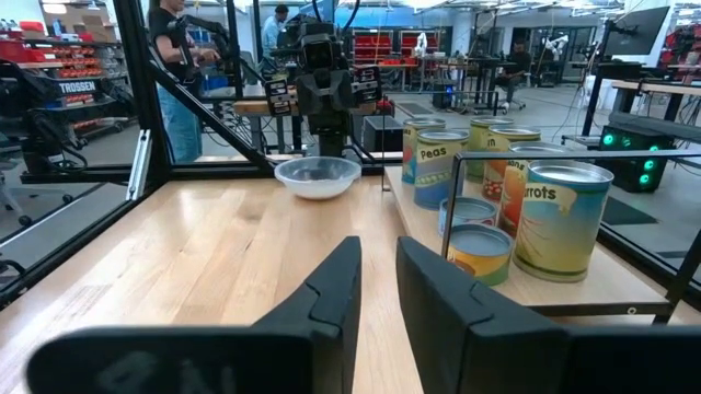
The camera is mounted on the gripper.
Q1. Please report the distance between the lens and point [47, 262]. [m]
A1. approx. 0.443 m

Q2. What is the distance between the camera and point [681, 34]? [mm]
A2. approx. 2541 mm

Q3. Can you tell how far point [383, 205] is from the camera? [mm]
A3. approx. 615 mm

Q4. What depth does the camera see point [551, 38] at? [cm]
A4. approx. 434.9 cm

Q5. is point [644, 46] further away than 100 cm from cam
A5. yep

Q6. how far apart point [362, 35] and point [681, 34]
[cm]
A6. approx. 309.7 cm

